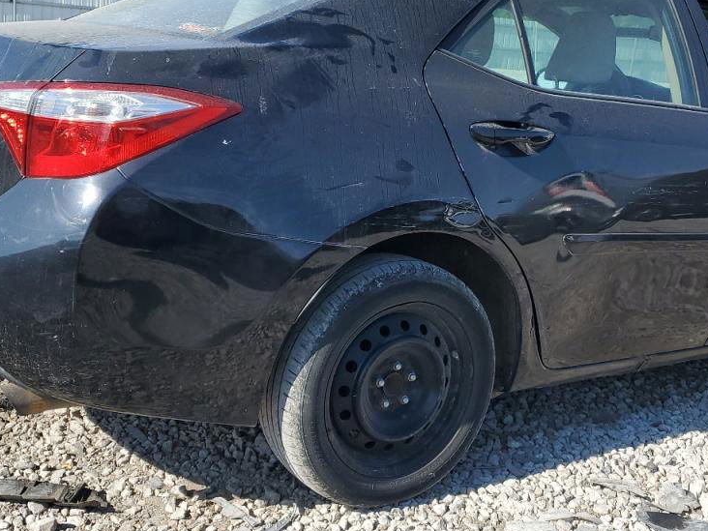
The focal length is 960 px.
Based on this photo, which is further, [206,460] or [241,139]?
[206,460]

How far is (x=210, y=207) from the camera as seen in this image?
97.4 inches

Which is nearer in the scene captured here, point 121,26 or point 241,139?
point 241,139

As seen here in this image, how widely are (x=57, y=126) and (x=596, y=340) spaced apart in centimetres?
187

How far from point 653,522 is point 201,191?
69.6 inches

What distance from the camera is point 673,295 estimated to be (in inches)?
133

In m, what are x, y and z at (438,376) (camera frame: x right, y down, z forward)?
(0.26, 0.35, 2.98)

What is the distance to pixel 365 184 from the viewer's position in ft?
8.77

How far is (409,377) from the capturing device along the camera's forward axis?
2.94 metres

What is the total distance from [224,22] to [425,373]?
47.9 inches

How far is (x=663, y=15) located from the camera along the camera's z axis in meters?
3.51

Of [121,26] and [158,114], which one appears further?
[121,26]

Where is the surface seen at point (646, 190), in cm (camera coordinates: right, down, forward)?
(100, -26, 320)

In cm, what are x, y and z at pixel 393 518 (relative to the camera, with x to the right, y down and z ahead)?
(12, 78, 297)

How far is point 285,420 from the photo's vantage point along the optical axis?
275 cm

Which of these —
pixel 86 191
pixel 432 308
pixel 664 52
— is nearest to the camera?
pixel 86 191

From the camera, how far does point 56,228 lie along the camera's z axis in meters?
2.43

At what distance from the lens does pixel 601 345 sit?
3.30m

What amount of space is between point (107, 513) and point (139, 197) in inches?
41.0

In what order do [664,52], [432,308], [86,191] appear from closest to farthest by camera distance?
[86,191] < [432,308] < [664,52]

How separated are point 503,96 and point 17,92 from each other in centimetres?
139

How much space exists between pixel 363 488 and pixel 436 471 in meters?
0.27

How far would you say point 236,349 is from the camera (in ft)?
8.58
